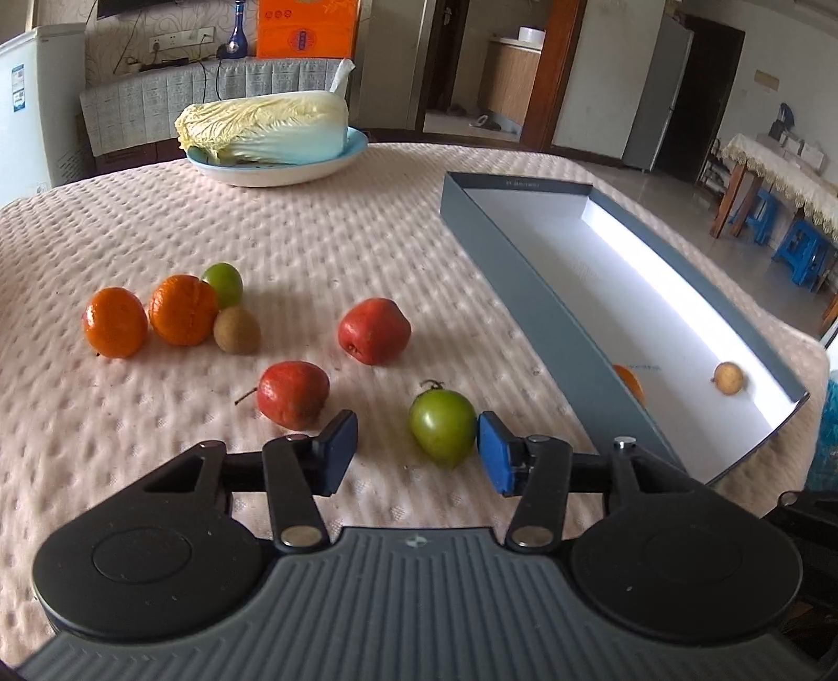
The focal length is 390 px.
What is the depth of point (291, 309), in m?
0.224
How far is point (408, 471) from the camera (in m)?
0.159
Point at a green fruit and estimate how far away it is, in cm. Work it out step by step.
Location: (443, 419)
Opposite edges: (417, 396), (471, 451)
Apparent size = sqrt((471 - 417)^2 + (451 - 396)^2) = 77 px
Actual size ≈ 3.2 cm
Depth = focal length * actual size / apparent size = 390 * 3.2 / 77 = 16.2 cm
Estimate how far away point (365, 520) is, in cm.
14.0
